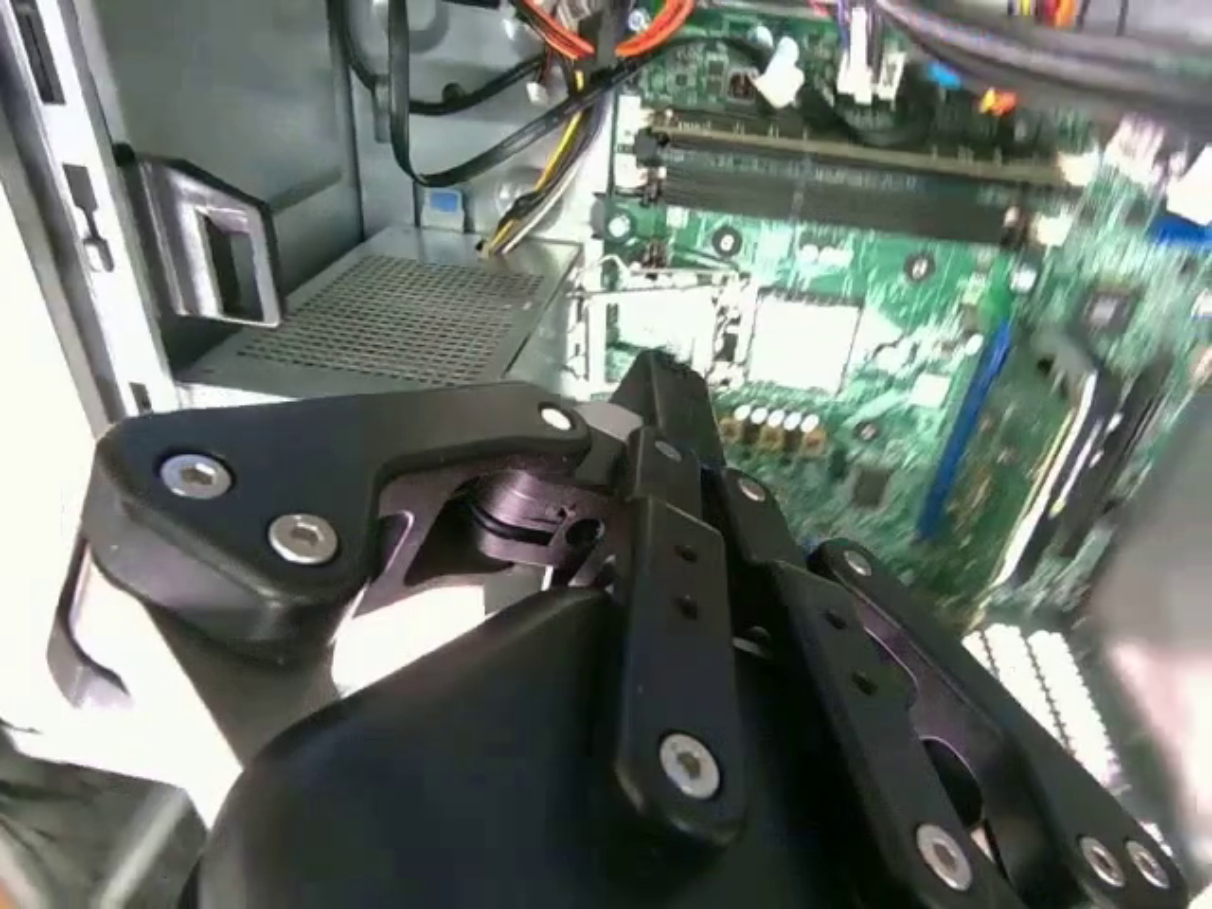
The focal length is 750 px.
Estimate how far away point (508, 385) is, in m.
0.122
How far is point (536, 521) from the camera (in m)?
0.116
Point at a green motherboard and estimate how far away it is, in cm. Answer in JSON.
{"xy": [949, 341], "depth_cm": 27.1}
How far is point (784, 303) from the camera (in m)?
0.272
